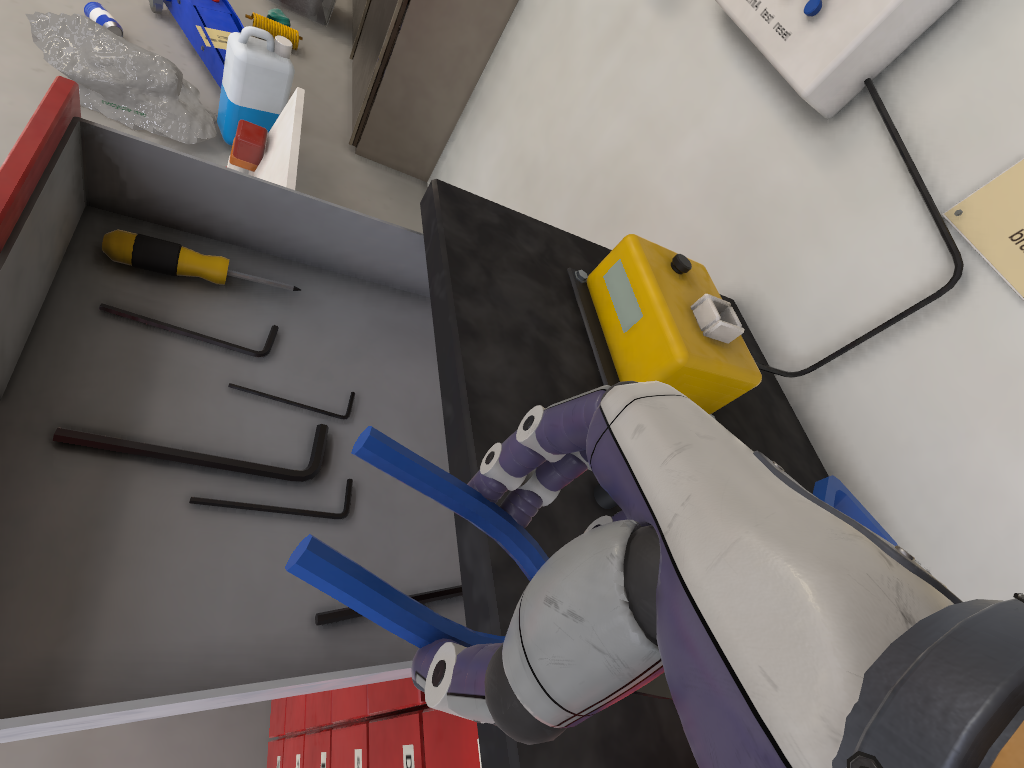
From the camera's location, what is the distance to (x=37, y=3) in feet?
5.326

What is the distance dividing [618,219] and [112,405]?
3.187 ft

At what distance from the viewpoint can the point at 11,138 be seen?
132.8 centimetres

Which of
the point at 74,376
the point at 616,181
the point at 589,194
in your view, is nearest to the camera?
the point at 74,376

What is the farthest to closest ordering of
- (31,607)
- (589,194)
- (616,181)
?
(589,194) > (616,181) > (31,607)

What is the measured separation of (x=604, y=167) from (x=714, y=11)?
34.4 cm

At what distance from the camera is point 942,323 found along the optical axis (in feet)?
1.891

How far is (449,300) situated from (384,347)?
15.9 cm

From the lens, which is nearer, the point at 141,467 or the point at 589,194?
the point at 141,467

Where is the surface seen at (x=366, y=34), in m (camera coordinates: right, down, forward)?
(-0.652, -1.566, 2.213)

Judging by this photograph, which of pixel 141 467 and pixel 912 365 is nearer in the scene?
pixel 141 467

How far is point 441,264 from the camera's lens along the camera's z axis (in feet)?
1.543

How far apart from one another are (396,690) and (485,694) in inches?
16.51

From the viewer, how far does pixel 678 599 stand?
79 millimetres

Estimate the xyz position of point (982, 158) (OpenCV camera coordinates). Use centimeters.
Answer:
(54.2, -26.0, 56.9)

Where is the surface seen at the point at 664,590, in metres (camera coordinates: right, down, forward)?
(0.025, 0.035, 0.083)

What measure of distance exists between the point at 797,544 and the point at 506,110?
1.861m

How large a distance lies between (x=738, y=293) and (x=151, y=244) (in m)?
0.788

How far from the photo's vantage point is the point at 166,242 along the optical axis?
46.1 centimetres

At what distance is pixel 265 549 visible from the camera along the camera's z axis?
1.296 ft

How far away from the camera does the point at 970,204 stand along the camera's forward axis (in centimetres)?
56.8

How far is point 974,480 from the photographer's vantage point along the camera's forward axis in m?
0.532

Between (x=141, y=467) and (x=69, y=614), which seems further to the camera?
(x=141, y=467)
